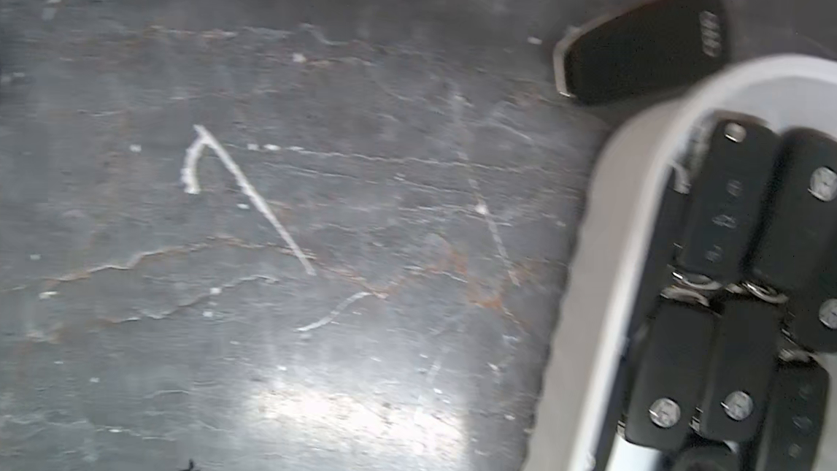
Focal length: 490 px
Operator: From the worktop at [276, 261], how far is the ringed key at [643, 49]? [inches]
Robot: about 6.5 inches
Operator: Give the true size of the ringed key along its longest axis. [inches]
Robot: about 2.7 inches
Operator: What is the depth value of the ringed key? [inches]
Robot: about 7.5 inches
